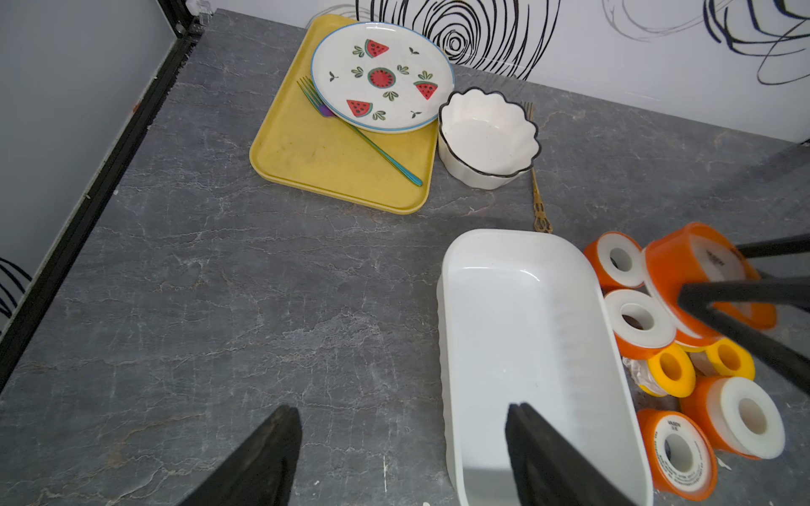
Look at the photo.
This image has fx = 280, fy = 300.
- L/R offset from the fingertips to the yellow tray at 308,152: Left: 12 cm
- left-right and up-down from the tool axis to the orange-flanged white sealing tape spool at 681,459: Right: 29 cm; down: 22 cm
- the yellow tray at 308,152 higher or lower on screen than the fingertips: Higher
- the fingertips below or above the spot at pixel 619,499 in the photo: Above
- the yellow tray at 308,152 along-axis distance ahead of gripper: 32 cm
